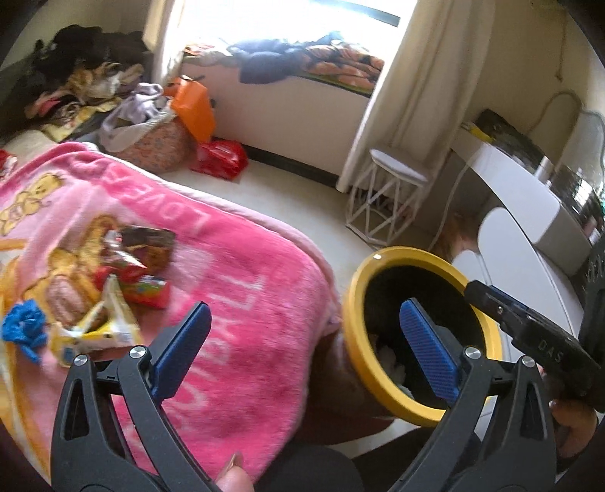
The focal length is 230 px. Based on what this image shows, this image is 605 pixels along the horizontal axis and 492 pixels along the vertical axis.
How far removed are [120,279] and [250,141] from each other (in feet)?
4.917

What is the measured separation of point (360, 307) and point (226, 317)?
146 mm

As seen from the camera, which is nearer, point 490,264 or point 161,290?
point 161,290

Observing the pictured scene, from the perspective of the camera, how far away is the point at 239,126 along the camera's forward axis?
1.419m

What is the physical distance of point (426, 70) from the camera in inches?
32.34

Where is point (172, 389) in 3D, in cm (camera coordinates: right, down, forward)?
(-4.9, 5.6, 6.4)

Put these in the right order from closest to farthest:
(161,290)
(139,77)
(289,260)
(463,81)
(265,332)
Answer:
(161,290)
(265,332)
(289,260)
(463,81)
(139,77)

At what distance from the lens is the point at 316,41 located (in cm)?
103.5

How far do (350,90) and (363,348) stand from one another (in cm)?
132.7

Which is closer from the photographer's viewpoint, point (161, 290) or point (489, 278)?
point (161, 290)

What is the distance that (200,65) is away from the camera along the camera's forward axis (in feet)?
3.837

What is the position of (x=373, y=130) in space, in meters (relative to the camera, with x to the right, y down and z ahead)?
(0.352, -0.552, 1.039)

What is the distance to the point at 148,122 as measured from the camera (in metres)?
0.955

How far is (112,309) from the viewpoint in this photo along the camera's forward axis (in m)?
0.163

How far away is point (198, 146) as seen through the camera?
1.268m

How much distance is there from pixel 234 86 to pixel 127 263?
1.500 meters

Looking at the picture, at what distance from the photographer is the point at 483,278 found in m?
0.555

